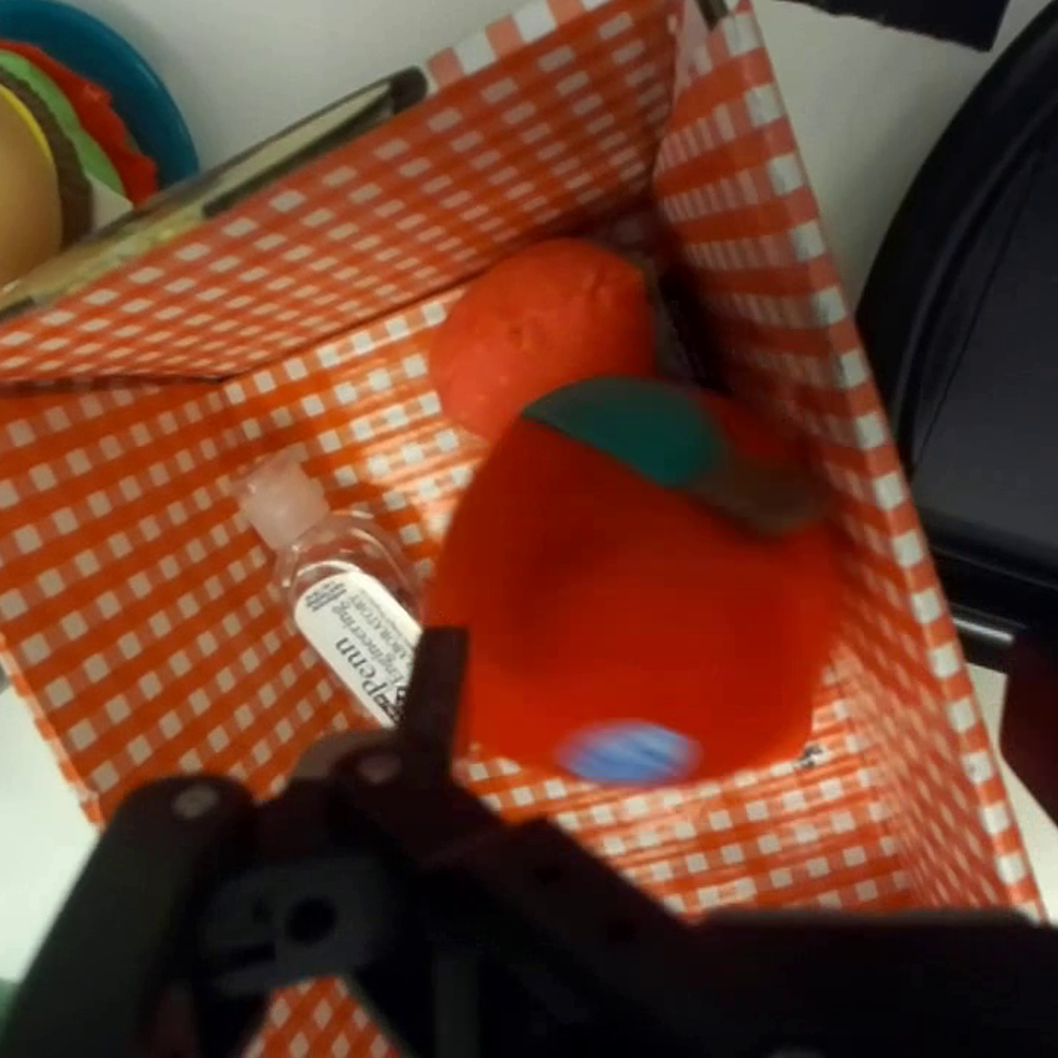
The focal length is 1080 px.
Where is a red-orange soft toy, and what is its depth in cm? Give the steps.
Location: (545, 328)
Endpoints: (432, 374), (646, 288)
Apparent size = sqrt((646 - 432)**2 + (374 - 288)**2) = 231 px
Real size ~ 4.9 cm
Distance from the camera = focal length * real size / apparent size = 1080 * 4.9 / 231 = 22.9 cm
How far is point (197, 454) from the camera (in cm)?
28.8
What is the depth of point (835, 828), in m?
0.30
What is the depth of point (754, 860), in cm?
31.3
